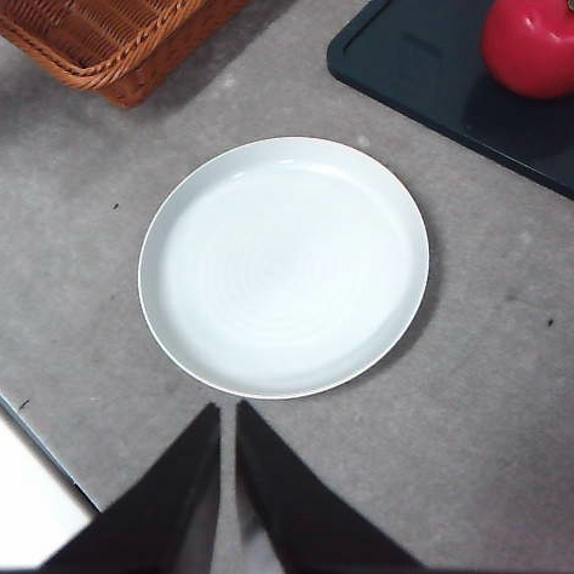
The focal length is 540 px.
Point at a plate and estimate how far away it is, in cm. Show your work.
Pixel: (283, 267)
Edges: (139, 267), (428, 267)
Size in the image = 428 - 139 = 289 px
Physical size ≈ 18.4 cm
Depth = focal length · physical size / size in the image = 540 · 18.4 / 289 = 34.4 cm
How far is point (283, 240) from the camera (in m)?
0.368
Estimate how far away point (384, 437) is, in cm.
30.7
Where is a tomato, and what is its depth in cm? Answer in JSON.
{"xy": [543, 45], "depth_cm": 32.1}
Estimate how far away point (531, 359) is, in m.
0.306
